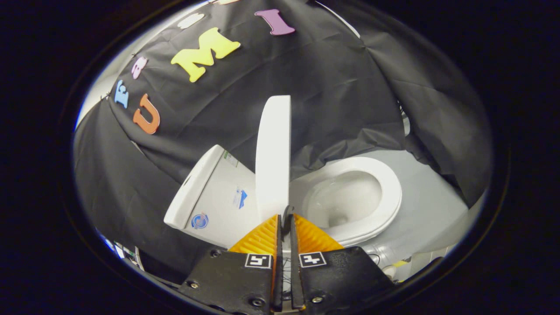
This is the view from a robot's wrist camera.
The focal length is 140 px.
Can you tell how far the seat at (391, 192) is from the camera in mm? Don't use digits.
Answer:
Two hundred ninety-eight millimetres
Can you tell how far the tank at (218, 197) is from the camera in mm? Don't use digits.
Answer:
Three hundred eighty-two millimetres
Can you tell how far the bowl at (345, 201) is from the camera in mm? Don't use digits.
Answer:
Five hundred forty millimetres
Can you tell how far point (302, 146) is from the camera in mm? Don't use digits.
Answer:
One thousand one hundred thirty-two millimetres
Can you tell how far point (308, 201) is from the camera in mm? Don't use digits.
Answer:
Five hundred eight millimetres
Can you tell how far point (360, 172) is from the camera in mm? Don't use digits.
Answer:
Four hundred forty-nine millimetres
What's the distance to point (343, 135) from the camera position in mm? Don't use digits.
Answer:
One thousand sixty-seven millimetres
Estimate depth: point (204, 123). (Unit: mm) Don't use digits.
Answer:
Eight hundred forty-one millimetres
